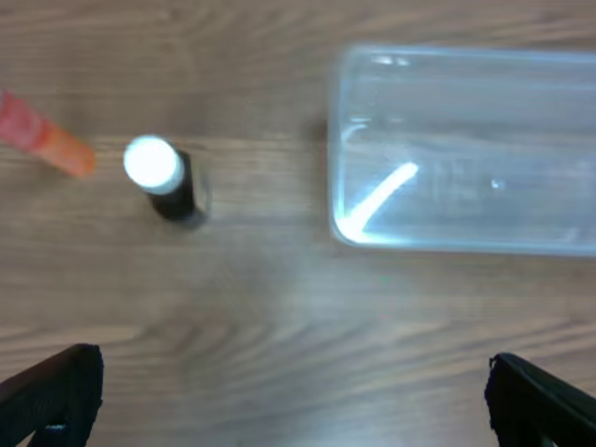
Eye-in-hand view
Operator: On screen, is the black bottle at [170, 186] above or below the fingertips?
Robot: The black bottle at [170, 186] appears above the fingertips in the 2D image.
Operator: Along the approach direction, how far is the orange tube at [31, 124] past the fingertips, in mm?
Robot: Looks like 183 millimeters.
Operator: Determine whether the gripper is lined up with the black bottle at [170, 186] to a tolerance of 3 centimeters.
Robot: No
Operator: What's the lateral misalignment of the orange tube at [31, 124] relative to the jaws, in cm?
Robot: 16.4 centimeters left.
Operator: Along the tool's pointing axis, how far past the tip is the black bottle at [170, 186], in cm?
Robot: 16.3 centimeters more.
